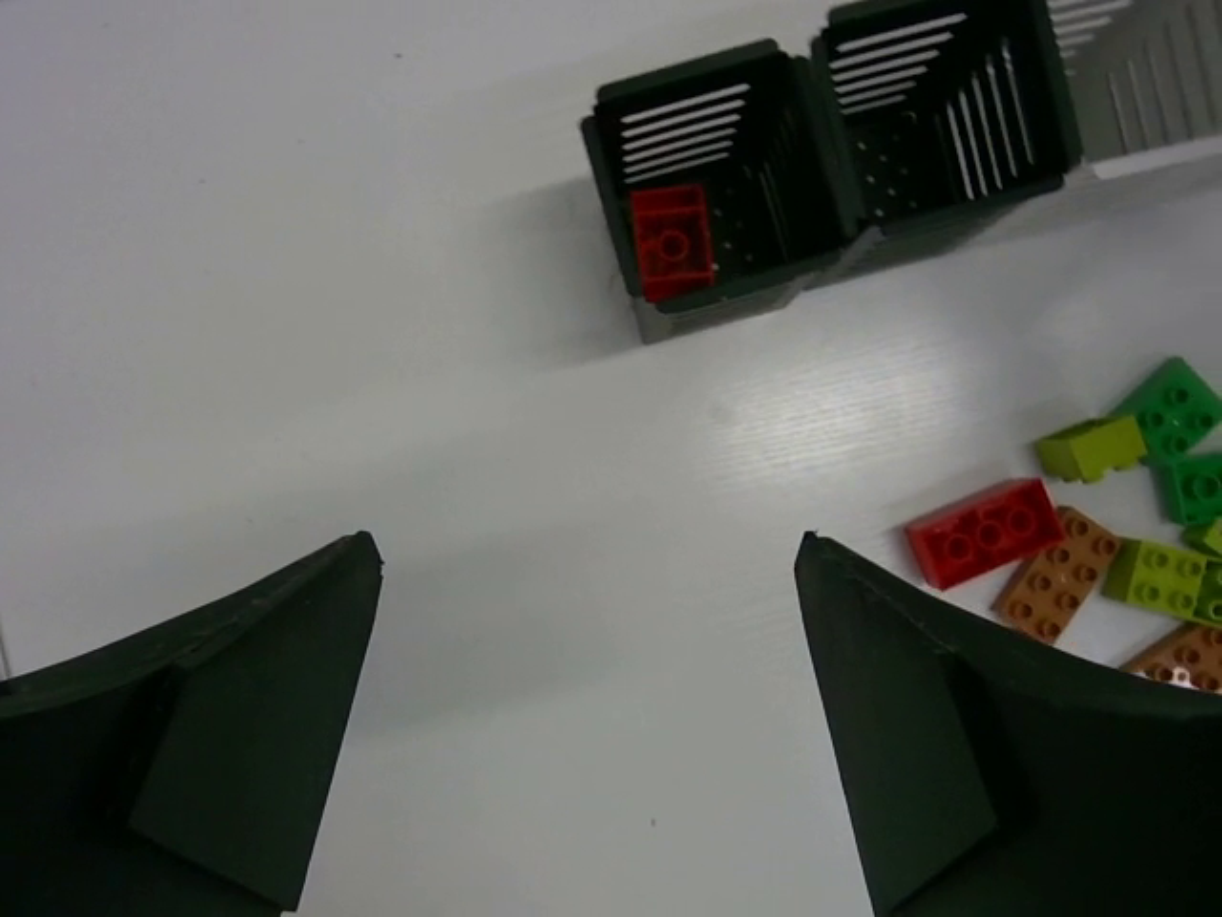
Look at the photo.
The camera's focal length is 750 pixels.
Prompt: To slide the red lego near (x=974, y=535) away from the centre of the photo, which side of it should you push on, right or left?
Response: left

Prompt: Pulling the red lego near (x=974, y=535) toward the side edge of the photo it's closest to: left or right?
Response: right

